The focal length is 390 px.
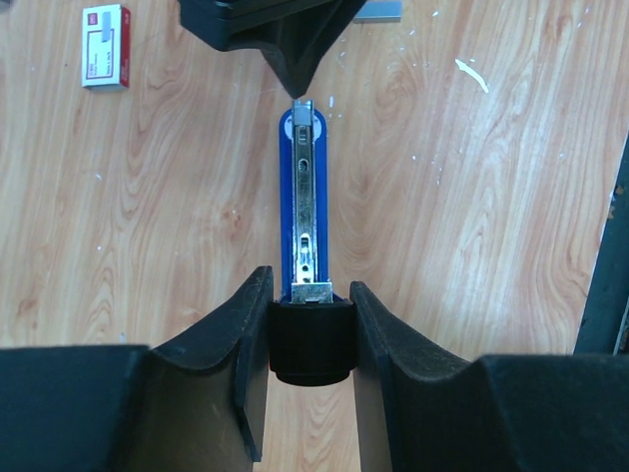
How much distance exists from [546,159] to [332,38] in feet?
0.579

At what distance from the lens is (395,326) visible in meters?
0.100

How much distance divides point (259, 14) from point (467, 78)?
0.671 ft

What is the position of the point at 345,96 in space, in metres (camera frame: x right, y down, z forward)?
(0.025, -0.110, 0.306)

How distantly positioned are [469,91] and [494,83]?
0.018 meters

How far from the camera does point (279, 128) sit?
311 millimetres

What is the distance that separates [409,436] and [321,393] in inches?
10.45

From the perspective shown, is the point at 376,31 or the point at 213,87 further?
the point at 213,87

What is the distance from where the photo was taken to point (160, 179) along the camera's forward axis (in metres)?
0.341

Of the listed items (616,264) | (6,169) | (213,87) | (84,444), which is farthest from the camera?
(6,169)

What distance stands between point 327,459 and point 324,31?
308mm

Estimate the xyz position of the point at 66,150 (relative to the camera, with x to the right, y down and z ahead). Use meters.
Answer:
(-0.230, -0.079, 0.361)

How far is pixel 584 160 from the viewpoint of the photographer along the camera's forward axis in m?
0.271

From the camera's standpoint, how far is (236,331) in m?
0.094

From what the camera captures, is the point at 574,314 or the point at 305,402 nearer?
the point at 574,314

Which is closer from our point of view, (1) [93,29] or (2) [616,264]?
(2) [616,264]

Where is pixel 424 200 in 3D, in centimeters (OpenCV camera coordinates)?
(8.3, -2.7, 29.4)

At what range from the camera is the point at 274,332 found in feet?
0.422

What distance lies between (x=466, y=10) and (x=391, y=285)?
0.214m

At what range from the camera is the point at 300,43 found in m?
0.199

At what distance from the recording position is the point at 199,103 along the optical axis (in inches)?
13.10

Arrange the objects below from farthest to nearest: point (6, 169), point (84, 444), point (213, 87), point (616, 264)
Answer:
point (6, 169), point (213, 87), point (616, 264), point (84, 444)

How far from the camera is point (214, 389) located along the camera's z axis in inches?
2.57
